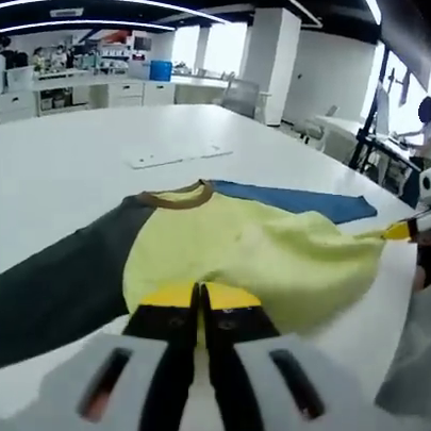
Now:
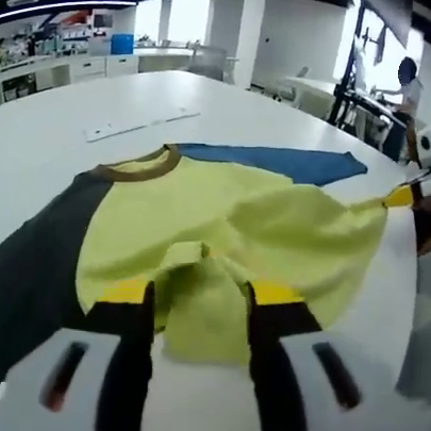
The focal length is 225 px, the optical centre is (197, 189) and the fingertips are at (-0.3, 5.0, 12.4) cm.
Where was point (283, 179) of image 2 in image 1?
[299, 218]
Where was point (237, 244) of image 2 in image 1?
[254, 267]
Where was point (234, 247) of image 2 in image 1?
[251, 269]
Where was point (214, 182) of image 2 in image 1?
[240, 216]
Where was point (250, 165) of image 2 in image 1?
[271, 204]
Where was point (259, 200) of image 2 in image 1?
[276, 234]
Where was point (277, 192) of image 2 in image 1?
[292, 228]
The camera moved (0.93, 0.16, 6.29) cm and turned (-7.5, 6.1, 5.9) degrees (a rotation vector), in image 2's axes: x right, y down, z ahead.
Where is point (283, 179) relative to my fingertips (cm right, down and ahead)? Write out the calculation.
Match in image 1: (299, 218)
Lens distortion: too large to triangulate
Depth: about 32.1 cm
Right of the camera: about 12.9 cm
Down from the camera: about -1.5 cm
Offset = (right, down, depth) - fingertips = (12.9, -1.5, 32.1) - (-0.3, 5.0, 12.4) = (13.2, -6.5, 19.7) cm
Between the fingers? no
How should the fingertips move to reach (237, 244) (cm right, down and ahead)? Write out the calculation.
Match in image 1: (254, 267)
Lens distortion: too large to triangulate
Depth: about 21.5 cm
Right of the camera: about 3.9 cm
Down from the camera: about 5.4 cm
Offset = (right, down, depth) - fingertips = (3.9, 5.4, 21.5) - (-0.3, 5.0, 12.4) = (4.2, 0.4, 9.1) cm
Between the fingers? no
